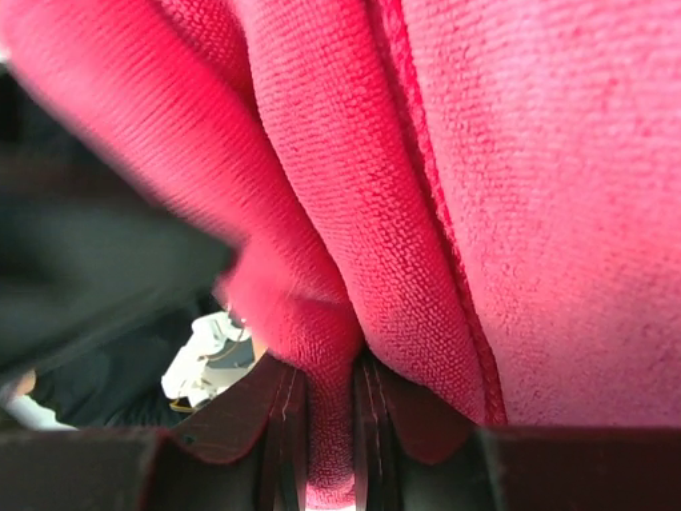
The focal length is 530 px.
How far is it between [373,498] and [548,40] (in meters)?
0.066

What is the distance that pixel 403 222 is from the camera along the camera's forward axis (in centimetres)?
9.5

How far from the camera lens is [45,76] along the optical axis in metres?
0.094

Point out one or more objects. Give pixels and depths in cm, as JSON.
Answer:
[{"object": "hot pink towel", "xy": [511, 151], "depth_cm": 7.8}]

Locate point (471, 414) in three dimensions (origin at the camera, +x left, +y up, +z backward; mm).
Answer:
(-27, -33, -108)

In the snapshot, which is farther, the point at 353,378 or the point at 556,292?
the point at 353,378

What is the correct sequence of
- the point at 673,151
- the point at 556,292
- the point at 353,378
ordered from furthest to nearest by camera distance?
the point at 353,378
the point at 556,292
the point at 673,151

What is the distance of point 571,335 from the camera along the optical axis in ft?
0.285

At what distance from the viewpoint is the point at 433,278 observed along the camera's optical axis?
99 millimetres

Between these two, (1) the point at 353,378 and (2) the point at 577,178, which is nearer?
(2) the point at 577,178

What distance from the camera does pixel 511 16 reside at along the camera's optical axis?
6.9 cm

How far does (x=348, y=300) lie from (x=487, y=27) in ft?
0.190

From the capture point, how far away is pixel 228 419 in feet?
0.264

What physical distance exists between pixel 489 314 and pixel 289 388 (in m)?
0.040

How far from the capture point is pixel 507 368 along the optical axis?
10.2 cm

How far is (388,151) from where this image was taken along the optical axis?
9.1 centimetres

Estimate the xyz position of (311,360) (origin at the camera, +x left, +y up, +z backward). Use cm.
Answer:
(0.6, -2.2, -10.8)

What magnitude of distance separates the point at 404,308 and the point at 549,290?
0.026 metres
